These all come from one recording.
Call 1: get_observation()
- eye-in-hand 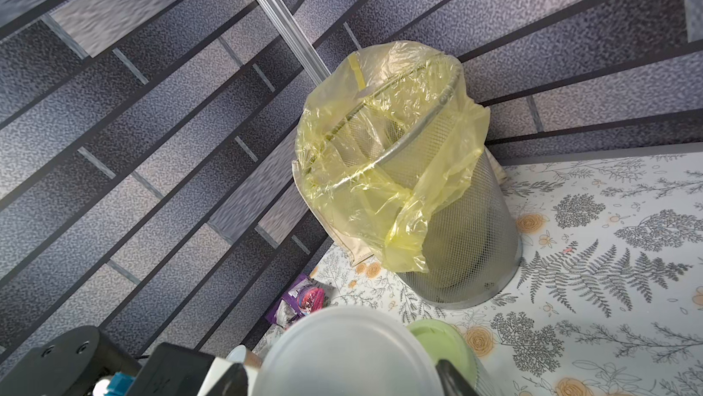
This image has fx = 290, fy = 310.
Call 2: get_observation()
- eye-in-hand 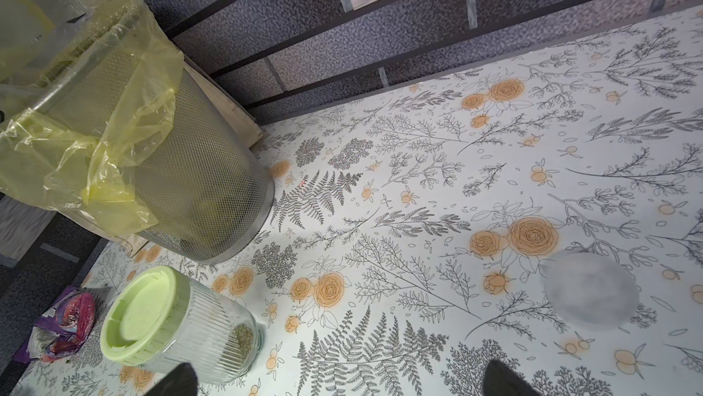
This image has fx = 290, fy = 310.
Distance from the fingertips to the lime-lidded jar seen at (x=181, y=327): 21 centimetres.
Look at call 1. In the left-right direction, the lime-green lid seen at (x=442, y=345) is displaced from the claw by 10 centimetres to the right.
